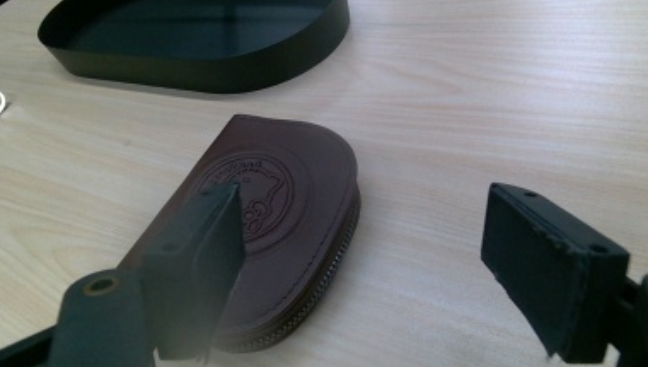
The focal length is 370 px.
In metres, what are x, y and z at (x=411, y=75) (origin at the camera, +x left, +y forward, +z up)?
(-0.057, 0.238, 0.069)

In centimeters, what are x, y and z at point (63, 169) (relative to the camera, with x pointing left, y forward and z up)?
(17.6, 25.2, 0.9)

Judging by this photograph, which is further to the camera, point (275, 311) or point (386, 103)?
point (386, 103)

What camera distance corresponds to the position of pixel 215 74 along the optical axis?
0.830 feet

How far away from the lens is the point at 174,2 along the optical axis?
0.380 meters

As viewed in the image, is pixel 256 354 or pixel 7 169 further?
pixel 7 169

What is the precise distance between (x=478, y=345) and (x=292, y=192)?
0.096 meters

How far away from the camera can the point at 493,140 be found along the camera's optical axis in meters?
0.194

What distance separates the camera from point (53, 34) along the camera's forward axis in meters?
0.353

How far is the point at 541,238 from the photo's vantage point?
7.4 centimetres

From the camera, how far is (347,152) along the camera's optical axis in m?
0.174

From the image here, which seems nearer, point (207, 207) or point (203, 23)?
point (207, 207)

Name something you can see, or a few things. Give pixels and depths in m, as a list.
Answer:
- pouch (268, 226): 0.157 m

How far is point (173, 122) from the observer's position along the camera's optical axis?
0.850 feet

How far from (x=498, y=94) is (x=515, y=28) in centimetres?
6.8

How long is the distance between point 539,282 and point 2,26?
0.598 m

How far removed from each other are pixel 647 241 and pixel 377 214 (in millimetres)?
111

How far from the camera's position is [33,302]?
0.191 m
